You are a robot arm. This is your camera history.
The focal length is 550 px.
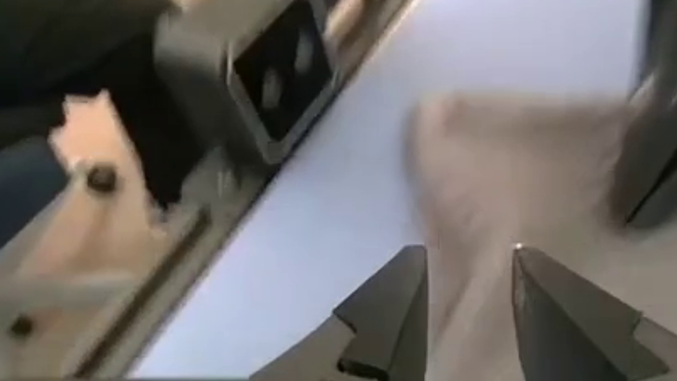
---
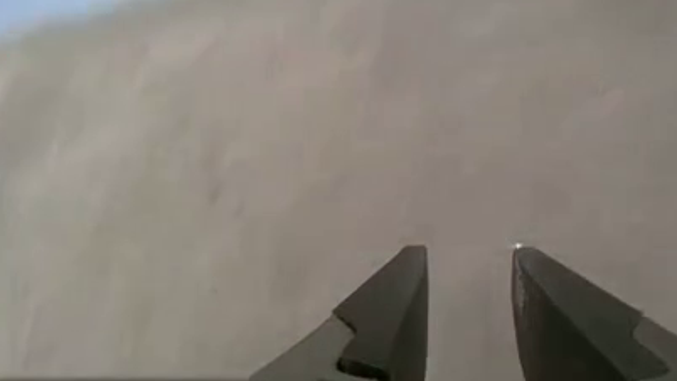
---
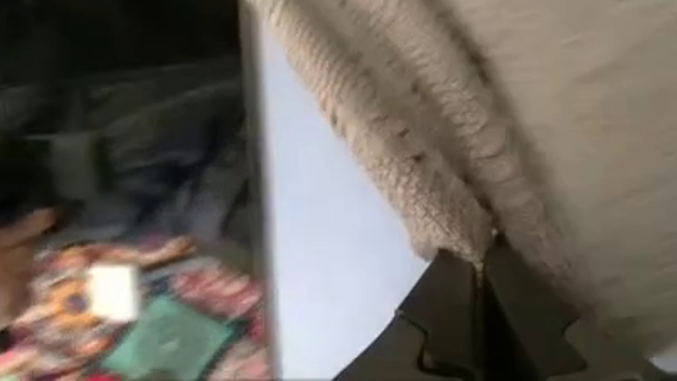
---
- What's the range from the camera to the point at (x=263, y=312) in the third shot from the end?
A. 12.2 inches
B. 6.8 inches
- B.
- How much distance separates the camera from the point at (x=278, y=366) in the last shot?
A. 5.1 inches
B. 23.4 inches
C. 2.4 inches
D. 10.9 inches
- D.
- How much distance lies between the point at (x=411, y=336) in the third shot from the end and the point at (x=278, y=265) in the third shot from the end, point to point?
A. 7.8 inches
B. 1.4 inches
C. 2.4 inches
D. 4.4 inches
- D.
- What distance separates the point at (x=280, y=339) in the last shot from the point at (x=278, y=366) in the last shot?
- 0.6 inches
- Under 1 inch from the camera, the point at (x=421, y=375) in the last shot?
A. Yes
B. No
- B.
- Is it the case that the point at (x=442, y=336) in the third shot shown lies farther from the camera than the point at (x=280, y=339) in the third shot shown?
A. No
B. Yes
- A.
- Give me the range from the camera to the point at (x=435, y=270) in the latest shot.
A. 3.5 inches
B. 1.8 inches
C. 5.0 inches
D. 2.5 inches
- A.
